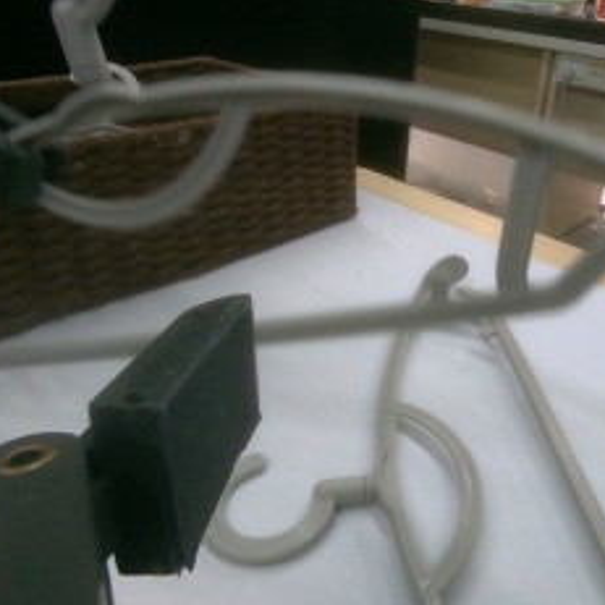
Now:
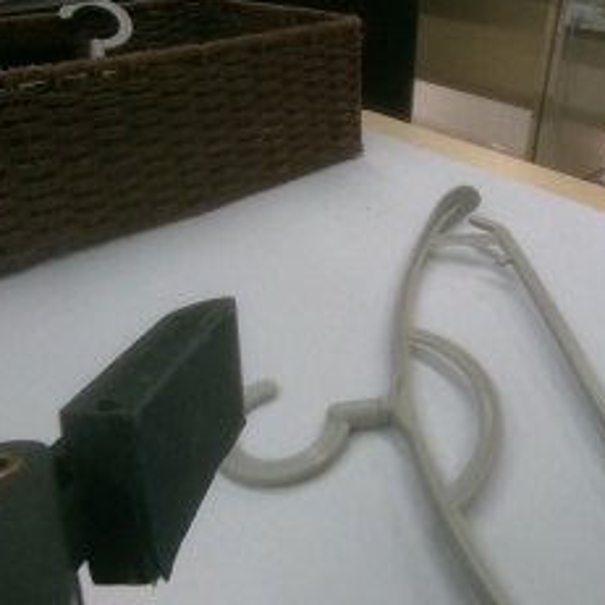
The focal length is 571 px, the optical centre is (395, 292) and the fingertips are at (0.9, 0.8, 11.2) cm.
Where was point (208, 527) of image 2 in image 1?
out of view
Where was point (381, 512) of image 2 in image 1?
[362, 594]
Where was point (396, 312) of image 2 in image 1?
[384, 385]
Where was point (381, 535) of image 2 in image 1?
out of view
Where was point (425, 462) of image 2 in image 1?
[406, 540]
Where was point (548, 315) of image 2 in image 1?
[529, 389]
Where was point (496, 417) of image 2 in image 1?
[476, 496]
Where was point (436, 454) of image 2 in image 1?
[416, 531]
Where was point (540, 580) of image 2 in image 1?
out of view
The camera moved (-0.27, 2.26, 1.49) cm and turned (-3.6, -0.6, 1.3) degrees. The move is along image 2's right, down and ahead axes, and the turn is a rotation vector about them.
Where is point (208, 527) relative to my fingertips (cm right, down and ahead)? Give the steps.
In image 1: out of view, so can't triangulate
Depth by eye ≈ 22.2 cm
Right of the camera = (x - centre x) · depth / focal length = (208 - 395) · 22.2 / 571 = -7.3 cm
Down from the camera = (y - centre y) · depth / focal length = (527 - 292) · 22.2 / 571 = 9.1 cm
Offset = (right, down, depth) - fingertips = (-7.3, 9.1, 22.2) - (0.9, 0.8, 11.2) = (-8.2, 8.3, 11.0) cm
Between the fingers? no
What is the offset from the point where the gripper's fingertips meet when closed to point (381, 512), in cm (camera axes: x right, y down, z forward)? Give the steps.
In image 1: (362, 594)
Lens distortion: small
With the camera's turn undone = (362, 594) rotated by (3.6, 0.6, -1.3) degrees = (375, 550)
Shift in y = 550 - 512 = 38 px
Pixels from centre = 550 - 292 = 258 px
Depth = (focal length · move down - pixels from centre · move ahead) / shift = (571 · 2.26 - 258 · 1.49) / 38 = (1290.46 - 384.42) / 38 = 906.04 / 38 = 23.8 cm
Right of the camera = (x - centre x) · depth / focal length = (381 - 395) · 23.8 / 571 = -0.6 cm
Down from the camera = (y - centre y) · depth / focal length = (512 - 292) · 23.8 / 571 = 9.2 cm
Offset = (right, down, depth) - fingertips = (-0.6, 9.2, 23.8) - (0.9, 0.8, 11.2) = (-1.5, 8.4, 12.6) cm
Between the fingers? no
